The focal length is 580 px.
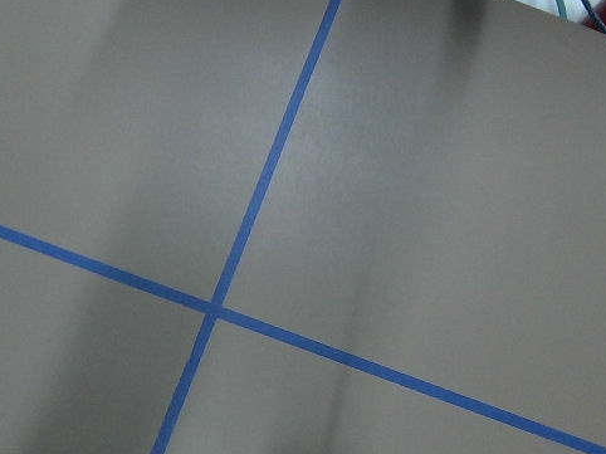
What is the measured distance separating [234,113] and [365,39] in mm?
149

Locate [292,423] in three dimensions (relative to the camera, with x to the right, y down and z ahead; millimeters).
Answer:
(-9, 157, 460)

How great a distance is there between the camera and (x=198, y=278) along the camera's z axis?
0.482m

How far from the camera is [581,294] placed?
1.719ft

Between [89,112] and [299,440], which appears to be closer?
[299,440]

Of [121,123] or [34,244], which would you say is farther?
[121,123]

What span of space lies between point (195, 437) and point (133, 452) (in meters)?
0.048

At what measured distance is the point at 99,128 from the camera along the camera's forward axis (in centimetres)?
50.7

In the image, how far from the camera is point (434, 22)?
584 millimetres

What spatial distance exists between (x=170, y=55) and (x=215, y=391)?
11.93 inches

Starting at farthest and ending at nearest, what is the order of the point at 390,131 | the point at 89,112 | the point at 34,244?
the point at 390,131 → the point at 89,112 → the point at 34,244

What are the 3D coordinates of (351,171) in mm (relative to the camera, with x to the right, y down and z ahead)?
(43, -50, 528)

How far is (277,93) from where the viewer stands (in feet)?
1.769

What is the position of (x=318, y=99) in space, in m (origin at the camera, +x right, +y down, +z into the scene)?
(0.014, -0.117, 0.543)

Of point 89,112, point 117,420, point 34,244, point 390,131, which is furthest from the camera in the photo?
point 390,131

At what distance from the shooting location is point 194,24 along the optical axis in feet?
1.798

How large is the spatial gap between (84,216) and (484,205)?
0.352 meters

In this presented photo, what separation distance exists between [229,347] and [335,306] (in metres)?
0.095

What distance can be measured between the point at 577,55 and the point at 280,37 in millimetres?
297

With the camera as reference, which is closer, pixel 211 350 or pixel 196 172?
pixel 211 350

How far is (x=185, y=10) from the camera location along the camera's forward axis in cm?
55.1

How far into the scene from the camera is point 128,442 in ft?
1.444

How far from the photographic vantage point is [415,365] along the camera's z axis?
1.596ft
